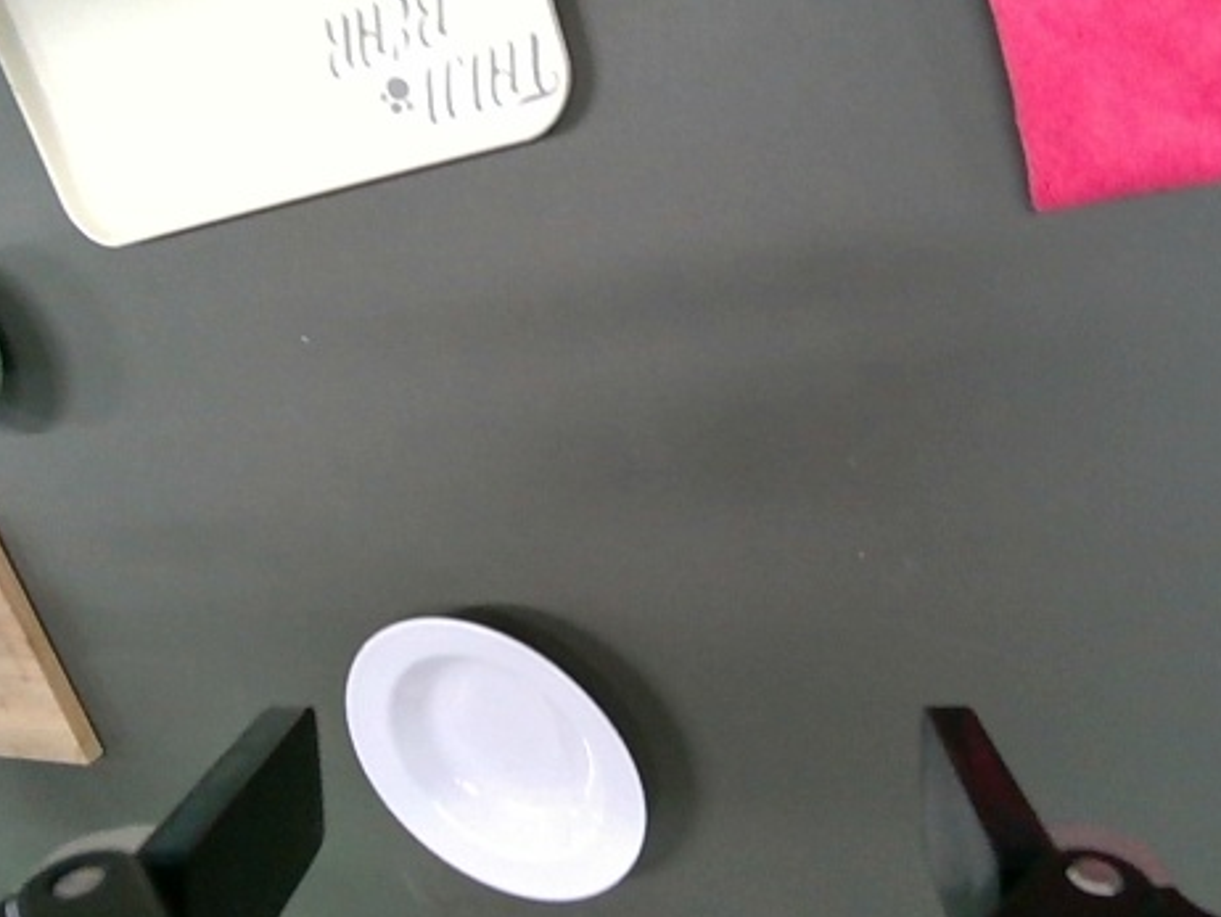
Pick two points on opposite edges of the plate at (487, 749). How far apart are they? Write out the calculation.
True size ≈ 21.9 cm
Opposite edges: (372, 636), (617, 881)
Size in pixels = √((617 − 372)² + (881 − 636)²) = 346 px
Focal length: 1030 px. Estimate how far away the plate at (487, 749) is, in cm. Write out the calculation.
Depth = focal length × true size ÷ size in pixels = 1030 × 21.9 ÷ 346 = 65.2 cm
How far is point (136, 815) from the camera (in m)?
0.923
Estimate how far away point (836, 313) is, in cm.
48.6
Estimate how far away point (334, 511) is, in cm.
67.0
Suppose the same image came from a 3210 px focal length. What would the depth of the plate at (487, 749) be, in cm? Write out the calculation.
Depth = focal length × true size ÷ size in pixels = 3210 × 21.9 ÷ 346 = 203.2 cm
